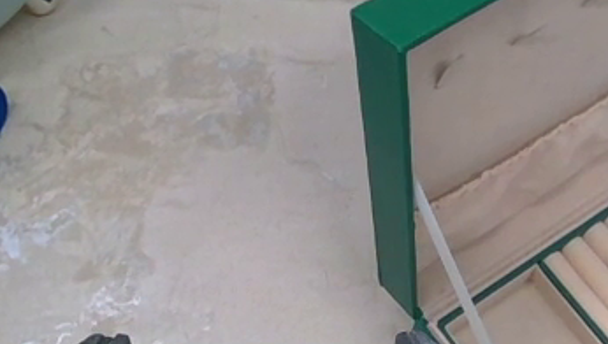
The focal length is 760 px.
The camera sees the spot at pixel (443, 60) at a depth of 0.295 m.
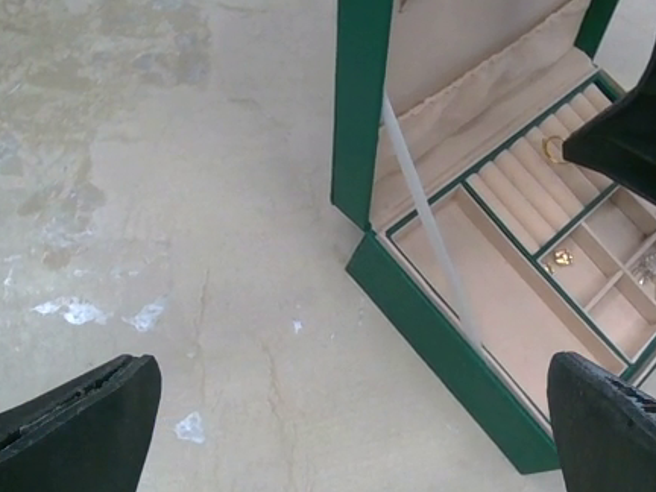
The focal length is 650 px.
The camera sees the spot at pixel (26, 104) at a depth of 0.428 m.
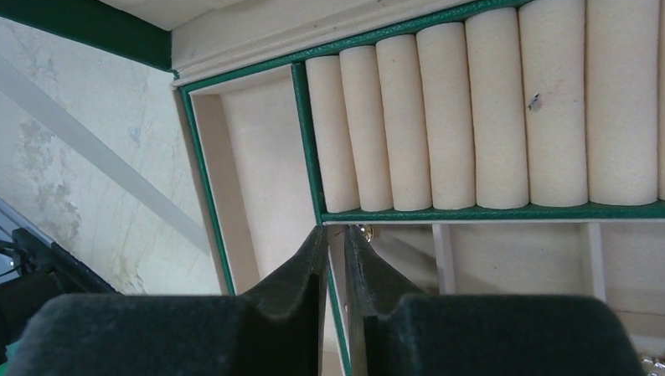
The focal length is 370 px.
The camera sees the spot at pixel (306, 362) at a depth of 0.062 m.
